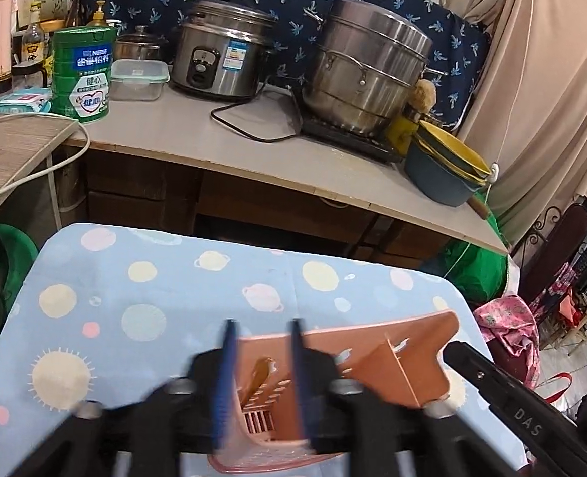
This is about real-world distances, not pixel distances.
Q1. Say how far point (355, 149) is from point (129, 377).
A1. 691 mm

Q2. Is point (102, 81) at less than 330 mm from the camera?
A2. no

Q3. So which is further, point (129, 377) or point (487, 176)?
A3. point (487, 176)

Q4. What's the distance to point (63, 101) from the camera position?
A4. 410 mm

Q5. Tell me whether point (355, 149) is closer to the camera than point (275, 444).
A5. no

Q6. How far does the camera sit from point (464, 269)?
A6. 889 mm

